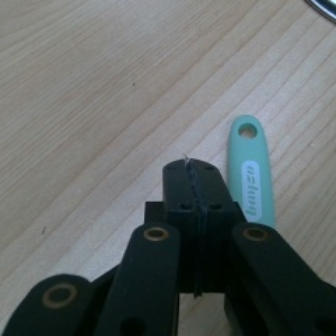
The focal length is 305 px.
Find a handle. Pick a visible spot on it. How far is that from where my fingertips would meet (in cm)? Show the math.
Where the fingertips would meet: pixel (183, 188), depth: about 11.4 cm
Handle: pixel (251, 184), depth: about 12.2 cm
Ahead = object depth - fingertip depth = 12.2 - 11.4 = 0.8 cm
Right of the fingertips: about 2.8 cm
Down from the fingertips: about -0.1 cm
Distance = sqrt(ahead^2 + right^2 + down^2) = sqrt(0.8^2 + 2.8^2 + (-0.1)^2) = 2.9 cm
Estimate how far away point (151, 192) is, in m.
0.132
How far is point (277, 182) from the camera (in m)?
0.127
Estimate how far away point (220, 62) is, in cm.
14.9
